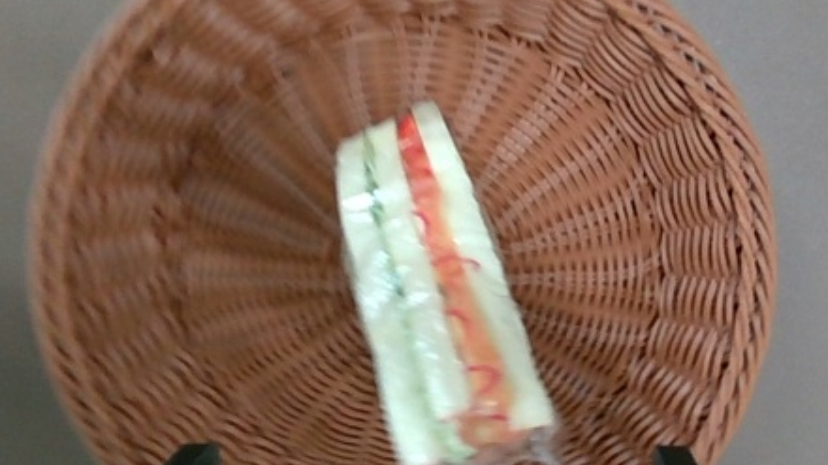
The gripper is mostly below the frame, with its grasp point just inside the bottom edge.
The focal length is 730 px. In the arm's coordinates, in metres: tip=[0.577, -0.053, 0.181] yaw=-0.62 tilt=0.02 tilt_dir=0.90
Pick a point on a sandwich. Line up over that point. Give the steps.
Sandwich: at (439, 307)
Going straight down, the gripper lands at: (456, 361)
Error right in the image ≈ -0.006 m
Error up in the image ≈ 0.013 m
Image right, in the arm's axes = (cos(yaw), sin(yaw)) = (cos(-0.62), sin(-0.62)) = (0.814, -0.581)
Image up, in the arm's axes = (-sin(yaw), cos(yaw)) = (0.581, 0.814)
Move = error right · image right + error up · image up = -0.006 · (0.814, -0.581) + 0.013 · (0.581, 0.814) = (0.003, 0.014) m
Goal = tip + move = (0.577, -0.053) + (0.003, 0.014) = (0.580, -0.039) m
Length of the move = √(0.003² + 0.014²) = 0.014 m
Already lined up (within 0.02 m)? 0.014 < 0.02, so yes
